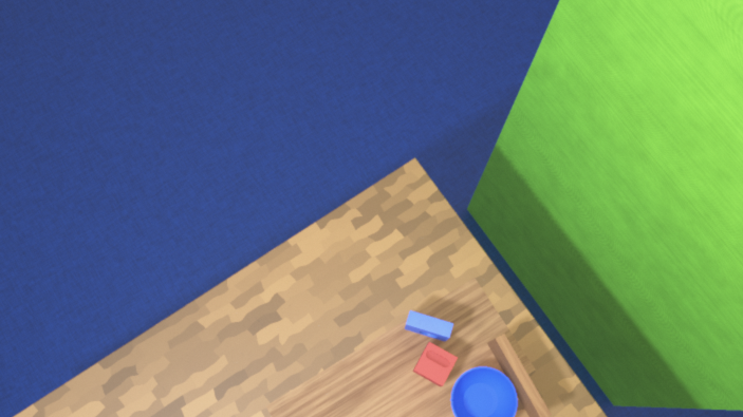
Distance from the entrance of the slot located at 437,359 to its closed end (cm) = 0.6
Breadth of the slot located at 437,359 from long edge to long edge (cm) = 1.6
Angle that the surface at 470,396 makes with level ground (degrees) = 3
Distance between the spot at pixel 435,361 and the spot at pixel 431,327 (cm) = 6.6
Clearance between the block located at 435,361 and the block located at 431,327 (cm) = 1.5
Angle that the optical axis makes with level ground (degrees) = 73
